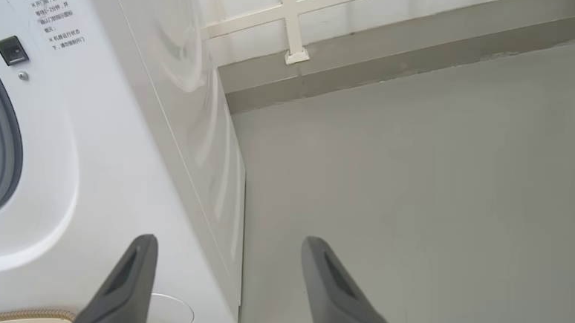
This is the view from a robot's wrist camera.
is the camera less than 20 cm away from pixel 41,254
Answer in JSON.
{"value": false}
